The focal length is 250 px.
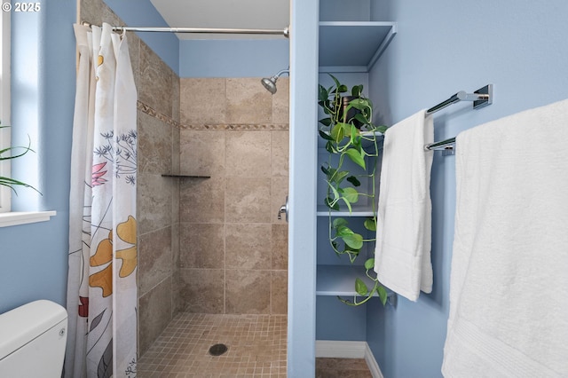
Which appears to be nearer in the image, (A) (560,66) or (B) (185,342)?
(A) (560,66)

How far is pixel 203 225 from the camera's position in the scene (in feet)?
6.98

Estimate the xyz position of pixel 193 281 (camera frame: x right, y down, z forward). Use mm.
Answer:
(-763, 778, 2127)

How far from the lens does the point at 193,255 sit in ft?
6.98

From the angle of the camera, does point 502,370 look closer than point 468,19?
Yes

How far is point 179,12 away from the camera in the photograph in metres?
1.85

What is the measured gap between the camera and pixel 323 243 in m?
1.64

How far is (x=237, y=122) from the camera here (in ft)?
6.90

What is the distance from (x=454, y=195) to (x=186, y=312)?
2.15 meters

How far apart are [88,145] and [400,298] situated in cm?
160

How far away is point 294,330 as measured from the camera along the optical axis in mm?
1044

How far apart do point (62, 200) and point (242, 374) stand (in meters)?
1.32

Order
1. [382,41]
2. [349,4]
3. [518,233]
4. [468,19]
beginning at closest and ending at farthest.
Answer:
1. [518,233]
2. [468,19]
3. [382,41]
4. [349,4]

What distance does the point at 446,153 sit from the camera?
83 cm

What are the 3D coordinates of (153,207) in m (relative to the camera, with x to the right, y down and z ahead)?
(-0.91, 0.13, 1.76)

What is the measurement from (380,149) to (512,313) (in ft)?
3.57

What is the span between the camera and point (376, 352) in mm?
1460

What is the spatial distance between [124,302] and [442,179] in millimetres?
1441

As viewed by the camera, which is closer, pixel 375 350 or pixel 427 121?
pixel 427 121

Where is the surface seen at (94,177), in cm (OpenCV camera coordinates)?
(-85, -5, 114)

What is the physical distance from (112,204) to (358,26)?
142 cm

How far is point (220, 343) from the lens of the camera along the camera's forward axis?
176 centimetres

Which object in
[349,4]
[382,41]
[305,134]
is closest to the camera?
[305,134]
